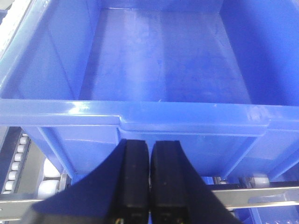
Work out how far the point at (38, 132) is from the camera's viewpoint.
22.2 centimeters.
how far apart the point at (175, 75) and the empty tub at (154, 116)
27.6 centimeters.
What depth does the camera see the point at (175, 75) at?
44.9 centimeters.
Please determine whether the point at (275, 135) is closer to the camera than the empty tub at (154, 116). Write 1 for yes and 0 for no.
0
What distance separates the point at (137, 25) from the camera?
54.7 centimeters.
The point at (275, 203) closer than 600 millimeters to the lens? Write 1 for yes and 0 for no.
1
